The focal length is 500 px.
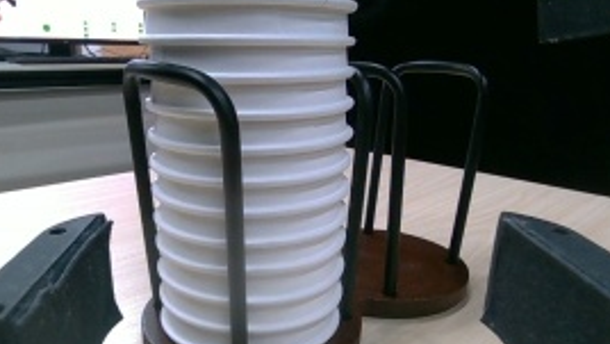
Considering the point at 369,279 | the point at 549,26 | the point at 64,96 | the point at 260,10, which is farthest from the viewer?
the point at 64,96

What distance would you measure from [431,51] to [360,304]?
0.866 meters

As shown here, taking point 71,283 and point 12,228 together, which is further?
point 12,228

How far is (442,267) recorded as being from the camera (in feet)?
1.011

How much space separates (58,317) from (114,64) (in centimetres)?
135.7

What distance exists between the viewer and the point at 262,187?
0.183 meters

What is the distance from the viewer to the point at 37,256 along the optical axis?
0.065 metres

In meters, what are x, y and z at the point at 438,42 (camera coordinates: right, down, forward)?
(0.257, -0.253, 1.027)

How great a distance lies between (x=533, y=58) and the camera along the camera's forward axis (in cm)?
86.6

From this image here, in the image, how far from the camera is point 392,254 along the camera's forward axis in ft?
0.864

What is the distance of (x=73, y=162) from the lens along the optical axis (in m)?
1.520

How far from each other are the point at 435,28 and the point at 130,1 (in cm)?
128.2

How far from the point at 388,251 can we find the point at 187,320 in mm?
113

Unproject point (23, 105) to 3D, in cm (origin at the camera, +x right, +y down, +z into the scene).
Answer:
(-82.7, -19.6, 138.6)

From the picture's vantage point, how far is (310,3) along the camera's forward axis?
0.565ft

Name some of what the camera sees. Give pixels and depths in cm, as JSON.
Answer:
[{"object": "cups", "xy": [246, 142], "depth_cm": 17.8}]

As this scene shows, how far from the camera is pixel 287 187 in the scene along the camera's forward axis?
0.187 metres
